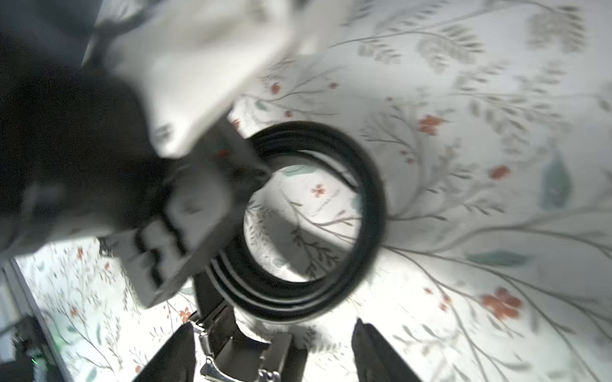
Input: Report the depth value at the spot at (416,152).
Output: approximately 7.3 inches
Input: Give the 3D distance separating the buckle near (245,361) and the spot at (572,52).
Output: approximately 10.6 inches
Input: how far away is the spot at (123,356) from the spot at (284,191)
Output: approximately 10.5 inches
Input: How far is the buckle near (245,361) from me, looking through this camera?
Output: approximately 7.1 inches
Input: Which object, the spot at (123,356) or the spot at (572,52), has more distance to the camera?
Output: the spot at (123,356)
Input: Which is the more distant of the spot at (118,374) and the spot at (469,238)?
Output: the spot at (118,374)
Input: The spot at (284,191): more than 20 inches from the lens or not?
Output: no
Input: Length of the straight line joining the spot at (416,152) and the spot at (118,374)?
Output: approximately 14.7 inches
